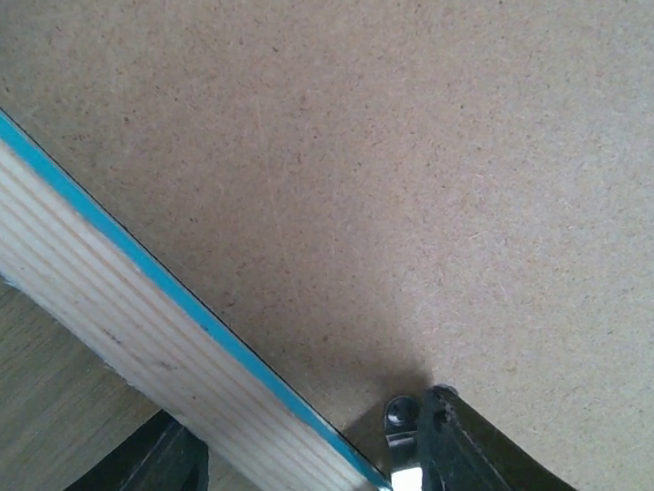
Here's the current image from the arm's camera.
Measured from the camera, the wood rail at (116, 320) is 7.5 centimeters away.
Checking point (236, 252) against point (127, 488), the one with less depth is point (127, 488).
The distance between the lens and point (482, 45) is 8.6 centimeters.
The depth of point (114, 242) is 7.4 centimeters.
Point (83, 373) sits 8.8 centimeters from the camera.
